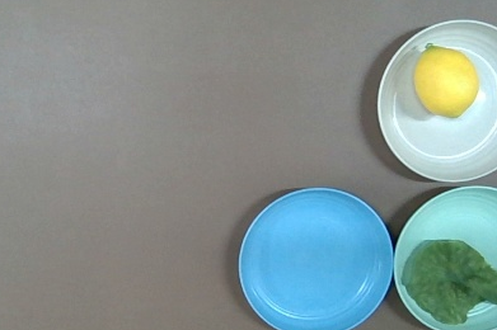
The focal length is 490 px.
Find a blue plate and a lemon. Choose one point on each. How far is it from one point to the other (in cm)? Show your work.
Blue plate: pixel (317, 249), depth ≈ 64.6 cm
Lemon: pixel (446, 80), depth ≈ 56.1 cm
Offset in the image plane ≈ 24.0 cm
Depth offset = 64.6 − 56.1 = 8.5 cm
Straight-line distance = √(offset in the image plane² + depth offset²) = √(24.0² + 8.5²) = 25.5 cm
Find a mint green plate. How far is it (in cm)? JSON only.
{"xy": [486, 217], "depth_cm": 63.6}
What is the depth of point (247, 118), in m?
0.634
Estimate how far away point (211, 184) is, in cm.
64.4
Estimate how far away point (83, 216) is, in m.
0.652
